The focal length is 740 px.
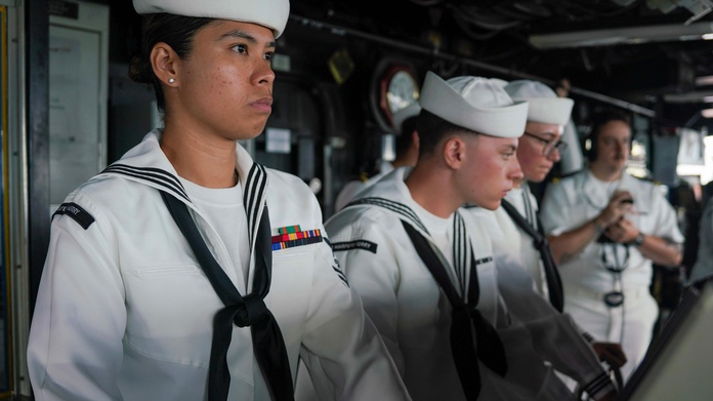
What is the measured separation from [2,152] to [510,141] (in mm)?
1627

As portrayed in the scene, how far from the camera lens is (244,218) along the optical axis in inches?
60.7

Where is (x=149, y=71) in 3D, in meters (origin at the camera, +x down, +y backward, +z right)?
(-0.27, -1.60, -0.44)

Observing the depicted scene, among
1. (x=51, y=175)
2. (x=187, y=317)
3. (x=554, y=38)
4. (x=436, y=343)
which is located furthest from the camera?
(x=554, y=38)

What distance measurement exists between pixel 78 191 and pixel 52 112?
70.5 inches

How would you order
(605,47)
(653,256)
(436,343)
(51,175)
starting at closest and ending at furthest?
(436,343), (51,175), (653,256), (605,47)

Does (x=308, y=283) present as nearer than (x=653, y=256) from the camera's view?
Yes

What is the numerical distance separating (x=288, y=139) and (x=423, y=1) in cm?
122

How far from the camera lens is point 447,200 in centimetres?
233

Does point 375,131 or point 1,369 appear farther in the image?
point 375,131

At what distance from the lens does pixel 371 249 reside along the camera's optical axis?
204 centimetres

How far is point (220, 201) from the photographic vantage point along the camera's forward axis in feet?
5.02

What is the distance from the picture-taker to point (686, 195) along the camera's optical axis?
9.84 metres

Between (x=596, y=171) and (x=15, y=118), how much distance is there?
112 inches

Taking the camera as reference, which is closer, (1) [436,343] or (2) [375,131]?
(1) [436,343]

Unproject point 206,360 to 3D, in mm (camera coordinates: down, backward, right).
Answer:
(303, -1417, -284)

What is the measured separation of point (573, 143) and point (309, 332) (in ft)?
16.7

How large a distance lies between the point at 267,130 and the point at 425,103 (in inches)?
86.5

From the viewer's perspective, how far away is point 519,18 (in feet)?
17.4

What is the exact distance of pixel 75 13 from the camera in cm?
305

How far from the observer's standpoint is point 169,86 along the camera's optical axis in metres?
1.55

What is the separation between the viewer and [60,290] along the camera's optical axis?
1250mm

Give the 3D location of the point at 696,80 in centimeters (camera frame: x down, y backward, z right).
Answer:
(-142, -871, 403)
